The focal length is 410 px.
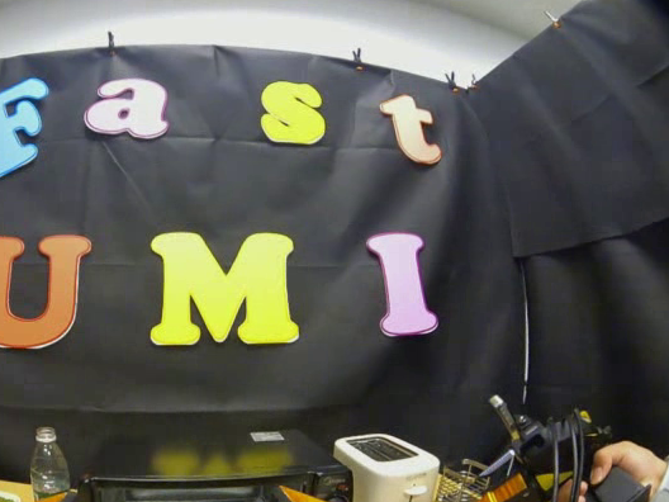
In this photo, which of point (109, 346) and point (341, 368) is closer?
point (109, 346)

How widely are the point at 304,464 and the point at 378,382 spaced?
1.679 feet

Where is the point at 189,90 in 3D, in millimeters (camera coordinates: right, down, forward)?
(-360, -534, 1028)

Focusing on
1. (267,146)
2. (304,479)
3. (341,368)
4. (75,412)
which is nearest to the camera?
(304,479)

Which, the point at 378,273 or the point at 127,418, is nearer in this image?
the point at 127,418

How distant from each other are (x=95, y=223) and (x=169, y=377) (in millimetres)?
443

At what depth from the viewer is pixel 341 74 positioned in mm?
1203

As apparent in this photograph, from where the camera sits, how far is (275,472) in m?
0.395

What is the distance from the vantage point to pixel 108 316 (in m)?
0.768

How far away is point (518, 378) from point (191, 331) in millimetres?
890

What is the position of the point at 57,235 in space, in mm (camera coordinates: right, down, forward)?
(-617, -65, 768)

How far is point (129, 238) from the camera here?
0.843 m

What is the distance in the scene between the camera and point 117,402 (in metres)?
0.710

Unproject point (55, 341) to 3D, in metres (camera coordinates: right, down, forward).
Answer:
(-0.594, 0.211, 0.696)

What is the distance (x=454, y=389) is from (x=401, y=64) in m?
1.182

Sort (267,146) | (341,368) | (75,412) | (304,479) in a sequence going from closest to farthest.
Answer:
(304,479) → (75,412) → (341,368) → (267,146)

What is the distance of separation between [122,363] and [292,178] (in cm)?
65.9

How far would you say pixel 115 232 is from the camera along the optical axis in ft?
2.731

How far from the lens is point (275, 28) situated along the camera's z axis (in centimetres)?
123.3

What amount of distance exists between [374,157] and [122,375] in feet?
2.954

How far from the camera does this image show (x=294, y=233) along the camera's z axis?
984 mm

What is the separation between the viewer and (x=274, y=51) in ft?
3.762

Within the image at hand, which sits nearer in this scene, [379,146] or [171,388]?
[171,388]
